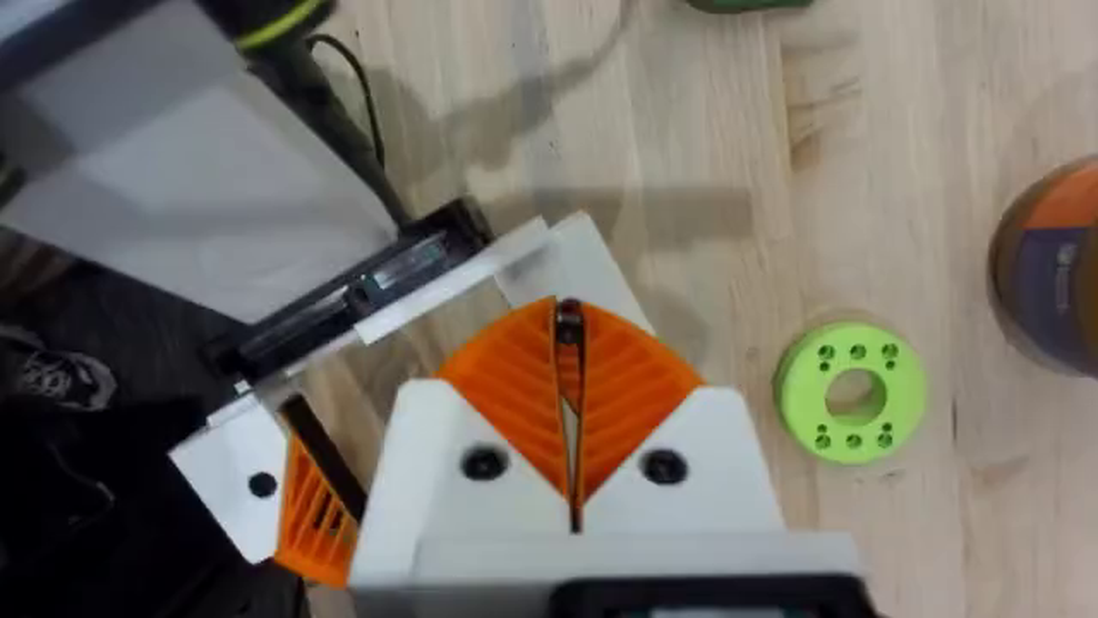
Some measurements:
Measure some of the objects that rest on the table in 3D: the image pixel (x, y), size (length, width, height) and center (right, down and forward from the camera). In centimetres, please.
- green object: [872, 428], [9.1, 8.8, 2.2], [19.0, 5.1, 40.1] cm

